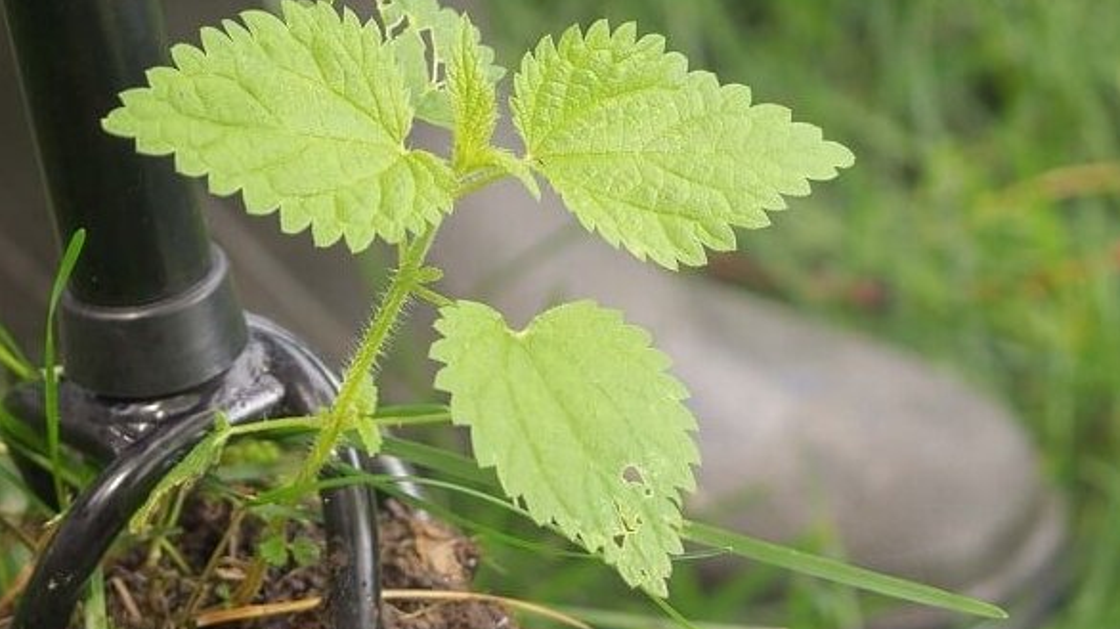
Input: 0.33 meters: is the black metal tool shaft at (127, 209) farther than that from the camera? Write 1 for yes and 0 for no.
Output: 1
Input: 0.24 meters: is the nettle seedling farther than that from the camera? Write 1 for yes and 0 for no.
Output: 1
Input: 0.3 meters: is the surface at (528, 417) farther than that from the camera? Write 1 for yes and 0 for no.
Output: 1
Input: 0.3 meters: is the surface at (580, 337) farther than that from the camera? Write 1 for yes and 0 for no.
Output: 1
Input: 1 meter: is the surface at (757, 146) farther than that from the camera? Write 1 for yes and 0 for no.
Output: 0
Input: 2 meters: is the surface at (744, 404) farther than that from the camera? Write 1 for yes and 0 for no.
Output: 0
Input: Estimate, in the real 3D scene, the distance from the nettle seedling at (574, 136) to the black metal tool shaft at (127, 209). Answer in m. Leave out the unit.
Output: 0.076
